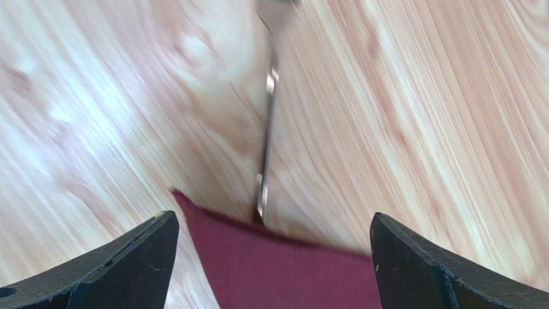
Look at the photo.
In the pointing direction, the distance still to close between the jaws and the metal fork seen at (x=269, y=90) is 9 cm.
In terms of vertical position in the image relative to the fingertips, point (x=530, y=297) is further down.
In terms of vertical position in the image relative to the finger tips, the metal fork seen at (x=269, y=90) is further up.
